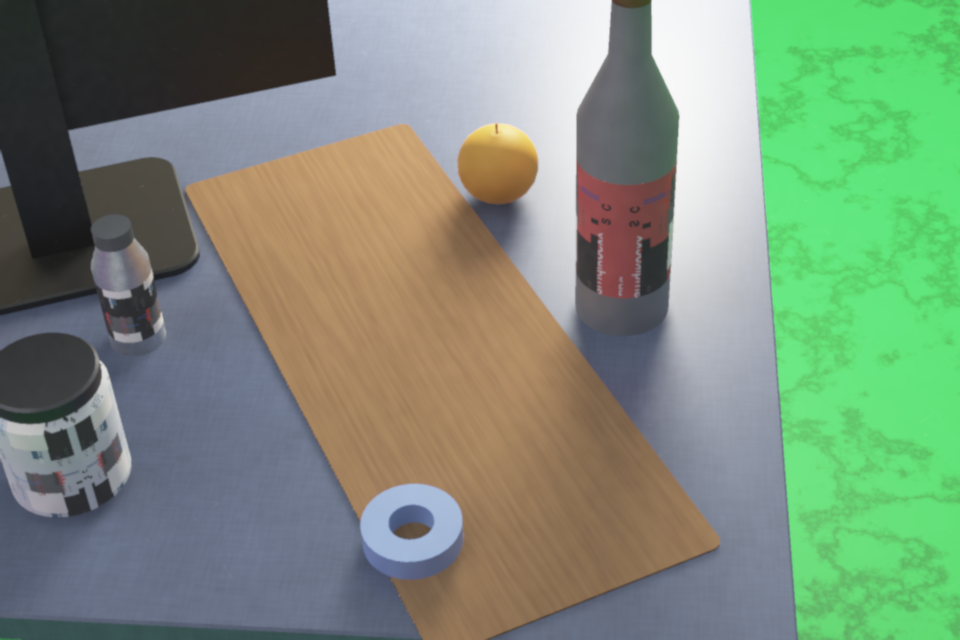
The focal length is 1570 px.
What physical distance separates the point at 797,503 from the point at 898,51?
1.082 meters

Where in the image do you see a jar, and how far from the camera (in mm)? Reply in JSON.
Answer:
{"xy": [59, 426], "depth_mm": 1068}

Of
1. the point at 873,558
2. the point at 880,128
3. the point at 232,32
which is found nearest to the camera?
the point at 232,32

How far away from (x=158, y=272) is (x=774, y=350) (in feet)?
1.679

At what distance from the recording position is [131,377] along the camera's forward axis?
1236 millimetres

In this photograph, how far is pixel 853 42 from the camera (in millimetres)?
2755

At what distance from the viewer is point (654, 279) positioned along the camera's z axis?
1.220m

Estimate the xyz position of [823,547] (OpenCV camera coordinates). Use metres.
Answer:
(0.418, 0.277, 1.913)

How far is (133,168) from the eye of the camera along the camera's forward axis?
1.428 m

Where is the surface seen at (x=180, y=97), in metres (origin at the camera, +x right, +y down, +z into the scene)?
(-0.250, -0.186, 1.311)

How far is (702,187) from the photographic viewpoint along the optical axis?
1.392 m

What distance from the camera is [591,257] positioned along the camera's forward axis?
1.211m

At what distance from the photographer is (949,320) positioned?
86.97 inches

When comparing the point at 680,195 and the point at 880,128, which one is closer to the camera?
the point at 680,195

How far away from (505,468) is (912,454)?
3.378 ft

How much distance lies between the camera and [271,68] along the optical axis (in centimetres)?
132.1

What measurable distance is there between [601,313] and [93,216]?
0.463m

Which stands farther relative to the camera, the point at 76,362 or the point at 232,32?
the point at 232,32
